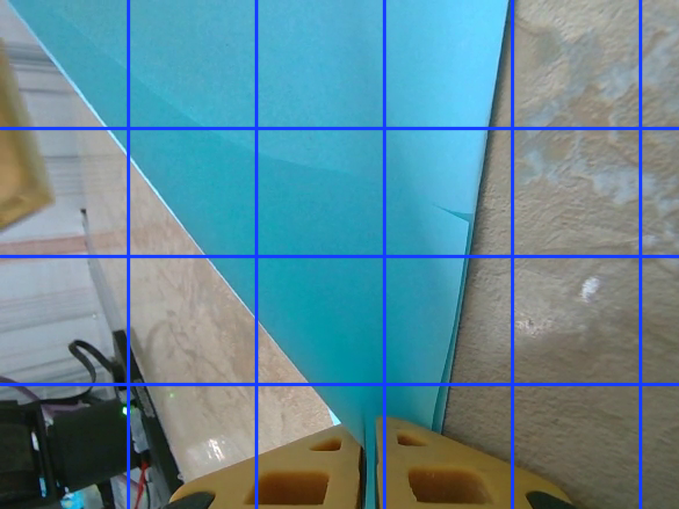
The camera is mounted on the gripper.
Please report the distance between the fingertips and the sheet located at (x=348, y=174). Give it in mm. 54 millimetres.
